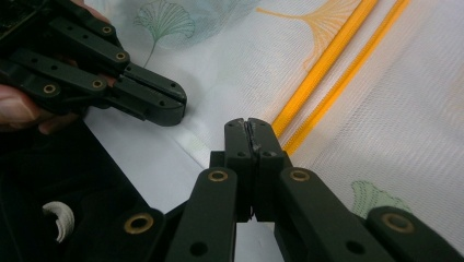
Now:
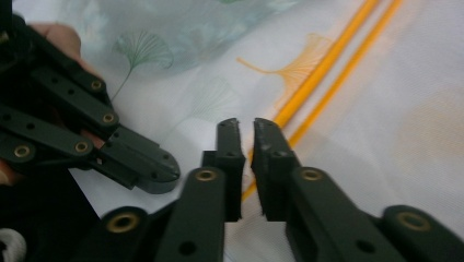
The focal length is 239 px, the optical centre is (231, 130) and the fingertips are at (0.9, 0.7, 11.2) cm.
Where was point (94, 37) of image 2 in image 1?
[113, 12]
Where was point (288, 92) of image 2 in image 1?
[317, 49]
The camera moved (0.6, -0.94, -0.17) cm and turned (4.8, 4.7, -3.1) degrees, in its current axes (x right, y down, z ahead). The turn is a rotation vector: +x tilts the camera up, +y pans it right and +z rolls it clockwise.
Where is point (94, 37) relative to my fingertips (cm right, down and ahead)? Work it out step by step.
Match in image 1: (113, 12)
Lens distortion: small
With the camera's turn undone = (113, 12) rotated by (-4.8, -4.7, 3.1) degrees = (99, 25)
Disparity in y = 25 - 37 = -12 px
Pixels from centre = 25 - 130 = -105 px
Depth = (focal length × move down - pixels from centre × move ahead) / disparity = (239 × (-0.94) - (-105) × (-0.17)) / (-12) = (-224.66 - 17.85) / (-12) = -242.51 / (-12) = 20.2 cm
Right of the camera ≈ -11.7 cm
Down from the camera ≈ -8.0 cm
Offset = (right, down, depth) - fingertips = (-11.7, -8.0, 20.2) - (0.9, 0.7, 11.2) = (-12.6, -8.7, 9.0) cm
Is that point where the fingertips would close? no
